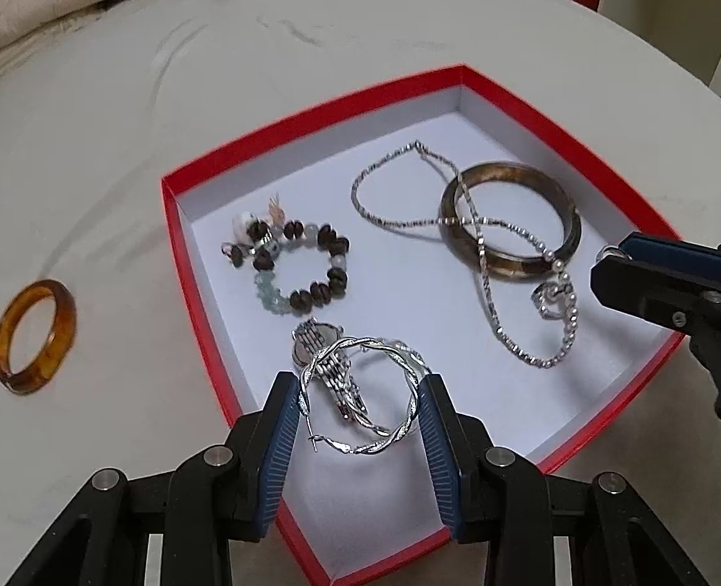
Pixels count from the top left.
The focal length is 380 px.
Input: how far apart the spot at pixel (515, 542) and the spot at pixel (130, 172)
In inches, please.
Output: 12.1 inches
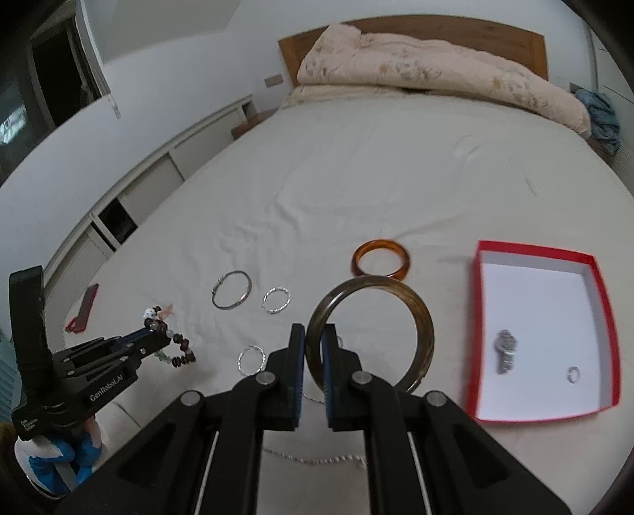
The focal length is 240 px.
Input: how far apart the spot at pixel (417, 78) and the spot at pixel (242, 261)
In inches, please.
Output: 45.3 inches
